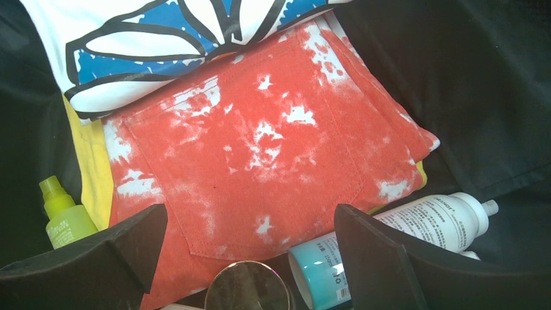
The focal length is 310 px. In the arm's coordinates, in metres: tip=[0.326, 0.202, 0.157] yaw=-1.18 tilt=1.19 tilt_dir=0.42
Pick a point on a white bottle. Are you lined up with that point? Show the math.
White bottle: at (444, 219)
Where the gripper would land, going straight down: (258, 228)
Offset right in the picture ≈ 0.124 m
Offset up in the picture ≈ 0.002 m
Picture right, in the arm's axes = (cos(yaw), sin(yaw)) = (cos(-1.18), sin(-1.18)) = (0.381, -0.925)
Picture up, in the arm's axes = (-sin(yaw), cos(yaw)) = (0.925, 0.381)
Move = offset right · picture right + offset up · picture up = 0.124 · (0.381, -0.925) + 0.002 · (0.925, 0.381) = (0.049, -0.114) m
Target = tip + move = (0.326, 0.202) + (0.049, -0.114) = (0.375, 0.088) m
Distance to move = √(0.049² + (-0.114)²) = 0.124 m
Lined up (within 0.02 m)? 0.124 ≥ 0.02, so no
